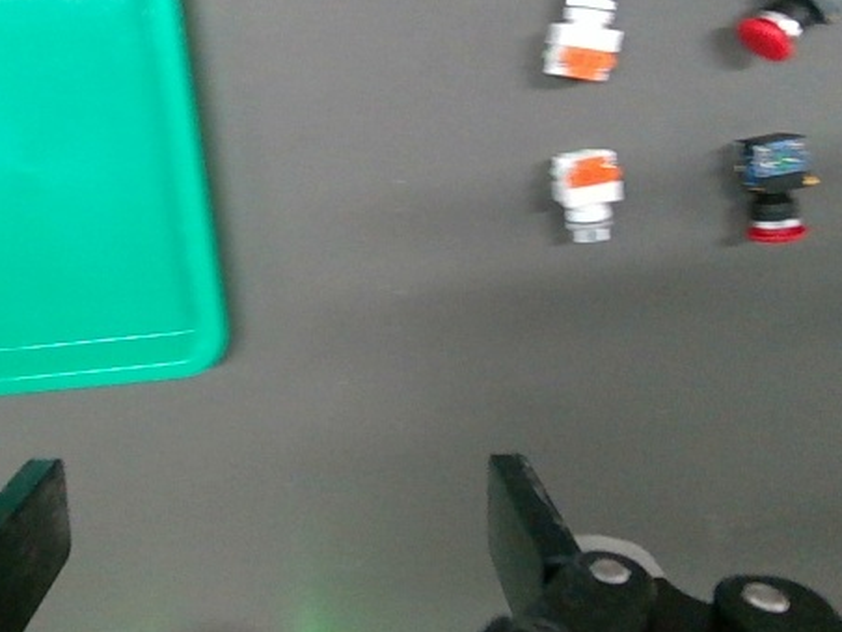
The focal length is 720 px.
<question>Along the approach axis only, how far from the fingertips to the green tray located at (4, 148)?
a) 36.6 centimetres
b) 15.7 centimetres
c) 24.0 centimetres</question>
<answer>a) 36.6 centimetres</answer>
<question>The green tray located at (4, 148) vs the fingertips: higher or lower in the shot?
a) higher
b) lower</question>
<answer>a) higher</answer>
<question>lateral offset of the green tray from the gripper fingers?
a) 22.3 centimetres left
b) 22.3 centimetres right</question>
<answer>a) 22.3 centimetres left</answer>
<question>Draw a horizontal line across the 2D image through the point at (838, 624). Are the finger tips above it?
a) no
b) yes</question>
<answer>b) yes</answer>
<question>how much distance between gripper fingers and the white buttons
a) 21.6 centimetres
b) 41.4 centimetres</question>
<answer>b) 41.4 centimetres</answer>
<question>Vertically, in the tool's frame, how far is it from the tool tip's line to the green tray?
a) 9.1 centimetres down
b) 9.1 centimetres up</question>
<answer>b) 9.1 centimetres up</answer>
